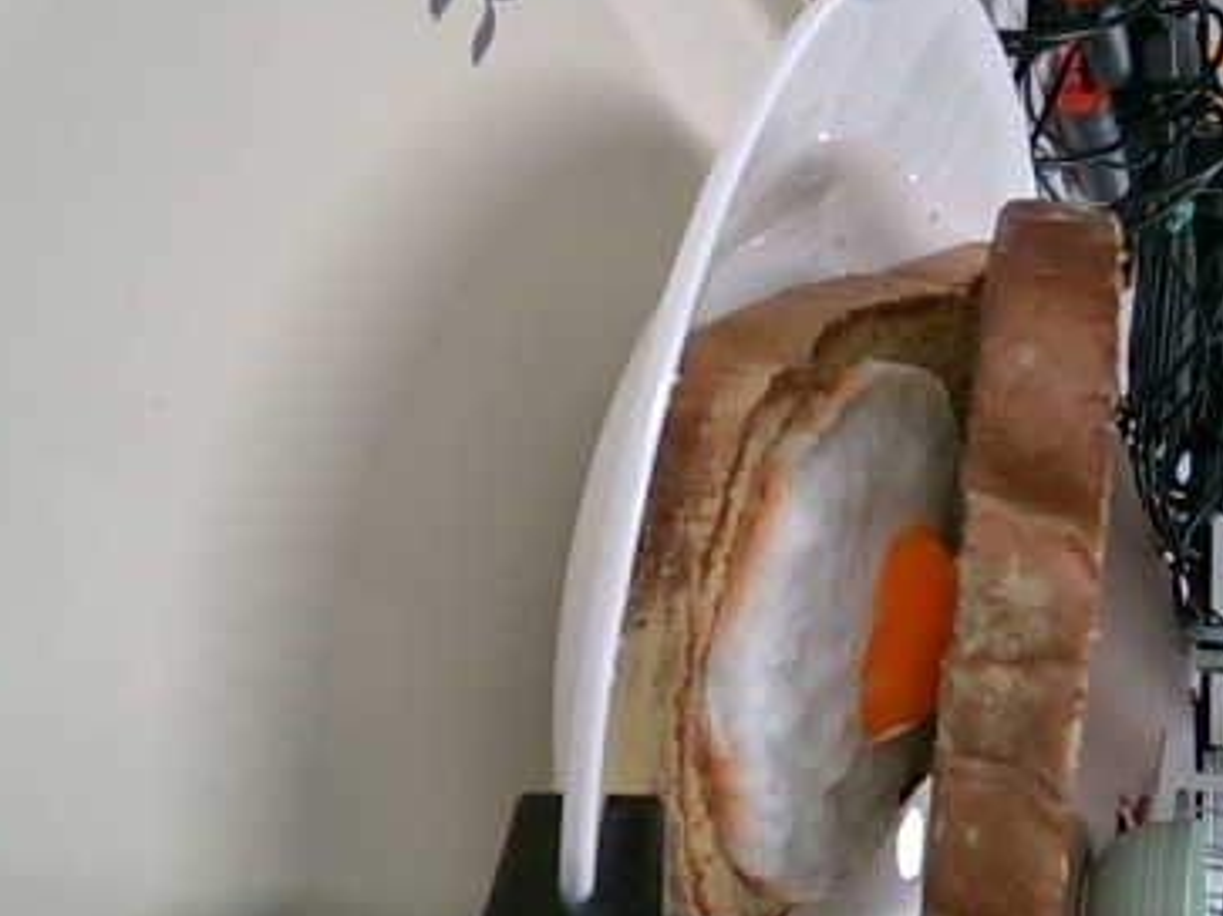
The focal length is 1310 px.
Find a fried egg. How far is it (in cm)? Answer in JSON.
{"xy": [840, 591], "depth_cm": 18.6}
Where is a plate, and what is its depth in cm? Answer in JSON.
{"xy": [877, 153], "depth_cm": 22.9}
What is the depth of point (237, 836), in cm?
15.7
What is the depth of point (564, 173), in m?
0.230
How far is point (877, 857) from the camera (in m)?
0.206
